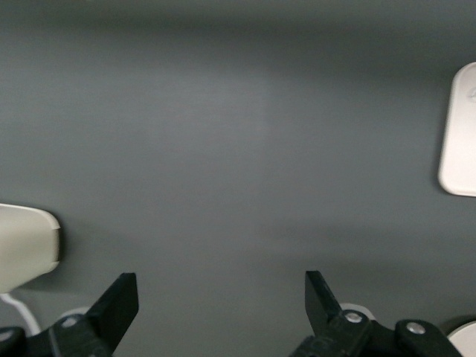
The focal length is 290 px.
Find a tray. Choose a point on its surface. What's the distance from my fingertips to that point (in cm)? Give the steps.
Where the fingertips would meet: pixel (222, 290), depth ≈ 16.4 cm
Tray: pixel (460, 134), depth ≈ 48.6 cm
Ahead = object depth − fingertip depth = 48.6 − 16.4 = 32.2 cm
Right of the fingertips ≈ 38.4 cm
Down from the fingertips ≈ -14.2 cm
Distance = √(ahead² + right² + down²) = √(32.2² + 38.4² + (-14.2)²) = 52.1 cm
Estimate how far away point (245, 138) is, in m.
0.54
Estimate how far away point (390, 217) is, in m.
0.52
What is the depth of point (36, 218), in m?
0.56
